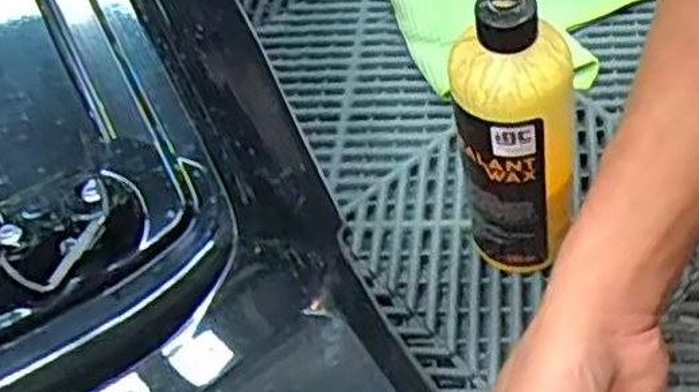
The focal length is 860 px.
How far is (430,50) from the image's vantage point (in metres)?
0.629

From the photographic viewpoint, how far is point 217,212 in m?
0.544

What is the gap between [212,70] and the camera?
549 millimetres

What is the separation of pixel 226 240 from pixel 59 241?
3.52 inches

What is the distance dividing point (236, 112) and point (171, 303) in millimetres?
119

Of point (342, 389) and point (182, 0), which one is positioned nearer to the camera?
point (342, 389)

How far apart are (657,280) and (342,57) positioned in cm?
36.0

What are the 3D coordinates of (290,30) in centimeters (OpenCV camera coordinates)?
(-4.6, -13.2, 69.6)

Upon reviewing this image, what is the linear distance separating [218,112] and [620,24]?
1.001ft

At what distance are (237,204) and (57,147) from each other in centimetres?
11.4

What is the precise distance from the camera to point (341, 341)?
0.489 metres

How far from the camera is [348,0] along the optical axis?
2.313 feet

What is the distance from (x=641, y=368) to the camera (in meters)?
0.382

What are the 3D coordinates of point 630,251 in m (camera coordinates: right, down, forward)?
(0.123, 0.025, 0.368)

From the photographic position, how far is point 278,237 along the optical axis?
52.8 centimetres

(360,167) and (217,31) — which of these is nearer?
(217,31)

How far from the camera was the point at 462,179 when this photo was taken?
58.8 centimetres

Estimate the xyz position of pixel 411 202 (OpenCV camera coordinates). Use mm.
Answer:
(43, 4, 588)

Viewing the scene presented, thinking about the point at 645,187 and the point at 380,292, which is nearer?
the point at 645,187

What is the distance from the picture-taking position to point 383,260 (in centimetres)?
56.6

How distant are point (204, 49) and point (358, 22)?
0.172 metres

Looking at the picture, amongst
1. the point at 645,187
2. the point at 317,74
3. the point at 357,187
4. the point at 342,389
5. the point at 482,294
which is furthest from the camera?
the point at 317,74

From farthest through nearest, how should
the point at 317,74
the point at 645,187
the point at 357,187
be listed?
the point at 317,74 → the point at 357,187 → the point at 645,187
